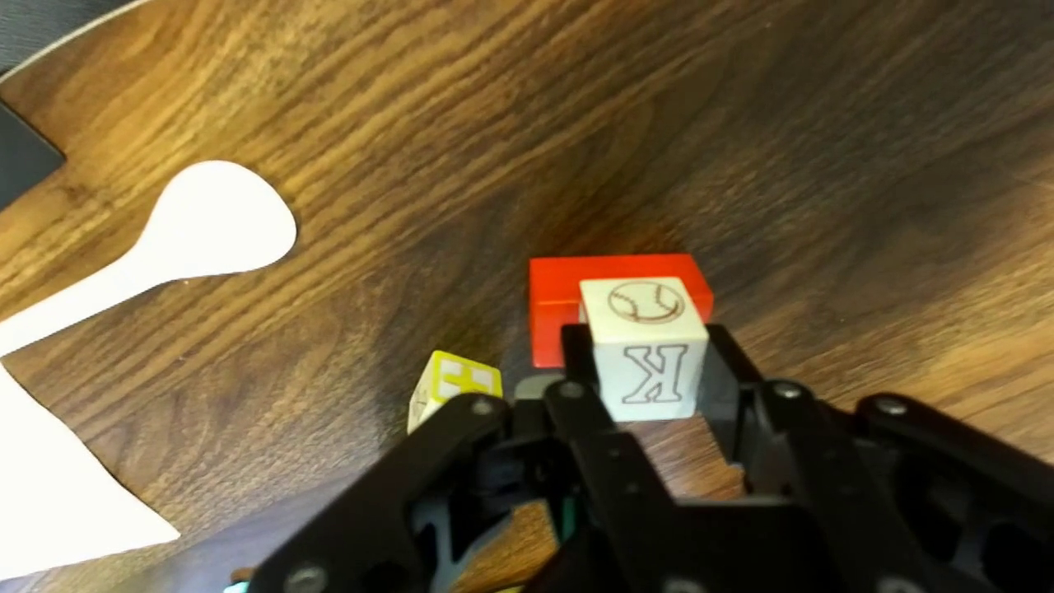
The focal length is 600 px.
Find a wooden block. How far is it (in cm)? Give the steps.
Pixel: (642, 314)
Edges: (641, 279), (653, 419)
Size in the image = √((653 − 641)² + (419 − 279)²) = 141 px
Real size ≈ 4.0 cm
Distance = focal length × real size / size in the image = 600 × 4.0 / 141 = 17.0 cm
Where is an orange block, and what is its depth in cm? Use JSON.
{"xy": [557, 273], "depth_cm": 19.8}
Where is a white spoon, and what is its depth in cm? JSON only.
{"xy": [221, 225], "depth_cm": 19.3}
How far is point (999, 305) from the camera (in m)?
0.249
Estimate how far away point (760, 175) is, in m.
0.207
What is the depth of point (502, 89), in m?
0.183
